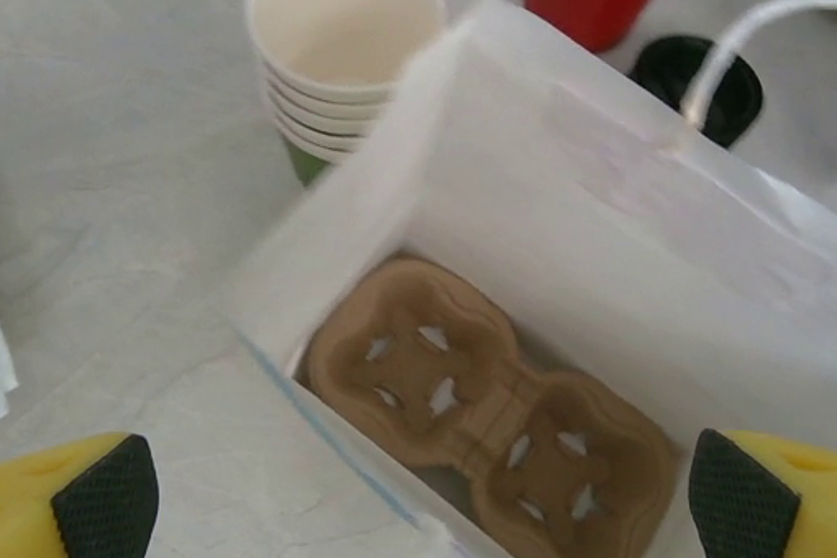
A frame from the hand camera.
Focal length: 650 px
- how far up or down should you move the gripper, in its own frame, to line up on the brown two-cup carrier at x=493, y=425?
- 18.8 cm down
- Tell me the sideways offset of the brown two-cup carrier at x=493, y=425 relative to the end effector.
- 4.2 cm right
